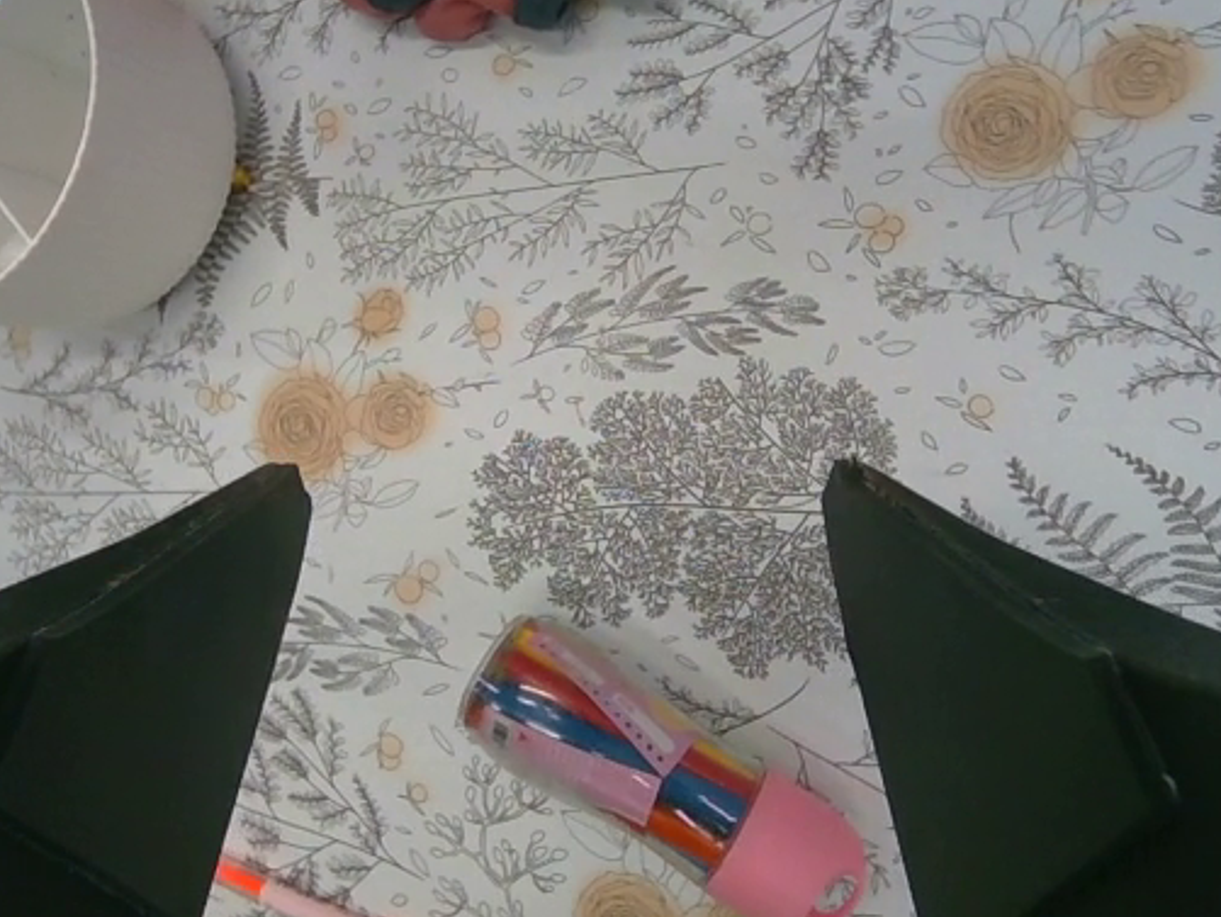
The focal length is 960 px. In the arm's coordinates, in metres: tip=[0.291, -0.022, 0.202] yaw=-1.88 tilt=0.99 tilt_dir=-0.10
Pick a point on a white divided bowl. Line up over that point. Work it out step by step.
White divided bowl: pixel (23, 166)
Spot straight below the gripper: (736, 461)
Gap right in the picture ~ -0.234 m
Gap up in the picture ~ 0.101 m
Picture right, in the arm's axes = (cos(yaw), sin(yaw)) = (cos(-1.88), sin(-1.88)) = (-0.304, -0.953)
Picture up, in the arm's axes = (-sin(yaw), cos(yaw)) = (0.953, -0.304)
Move = gap right * picture right + gap up * picture up = -0.234 * (-0.304, -0.953) + 0.101 * (0.953, -0.304) = (0.167, 0.192) m
New position = tip + move = (0.291, -0.022) + (0.167, 0.192) = (0.458, 0.170) m
Distance to move = sqrt(0.167**2 + 0.192**2) = 0.254 m
Lined up before moving (within 0.02 m)? 0.254 >= 0.02, so no
